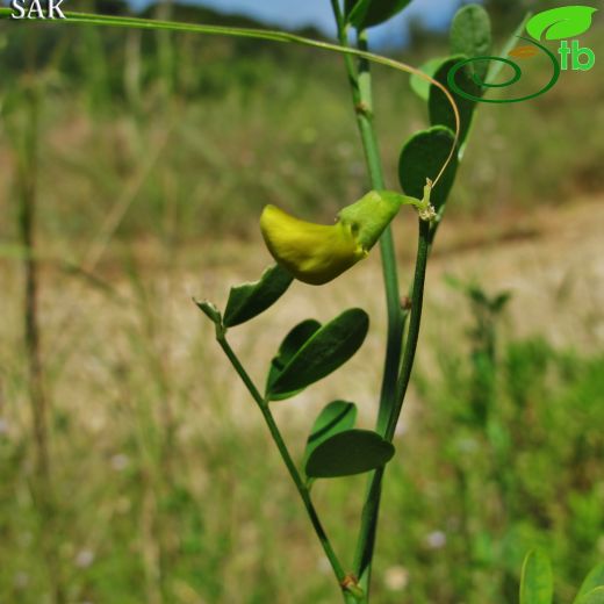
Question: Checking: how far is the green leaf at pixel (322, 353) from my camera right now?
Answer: about 29.1 centimeters

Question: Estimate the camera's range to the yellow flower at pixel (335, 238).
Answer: about 24.6 centimeters

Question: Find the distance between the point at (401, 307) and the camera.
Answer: about 29.2 centimeters

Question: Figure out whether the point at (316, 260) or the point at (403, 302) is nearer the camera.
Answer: the point at (316, 260)

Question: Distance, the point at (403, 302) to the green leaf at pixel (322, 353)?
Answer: about 2.2 centimeters

